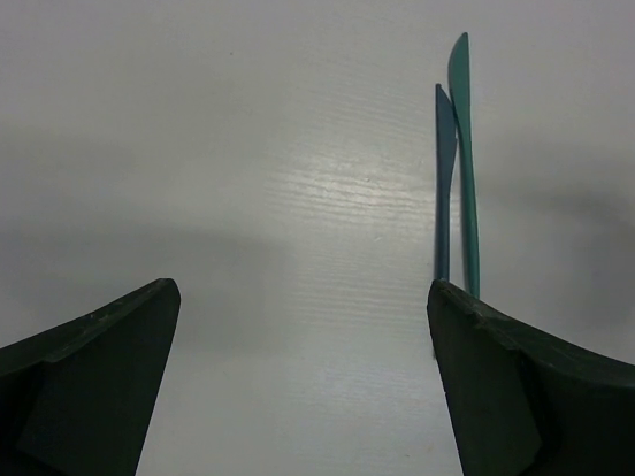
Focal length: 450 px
(1) How far off is pixel 392,223 from whoever took this picture in centimetres? Format: JSON
Solution: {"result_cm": 29.8}
(2) Depth to pixel 252,319, please. [centimetres] Format: JSON
Solution: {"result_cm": 28.6}
(3) Which is at less depth: pixel 551,439 or pixel 146,190? Format: JSON
Solution: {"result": "pixel 551,439"}
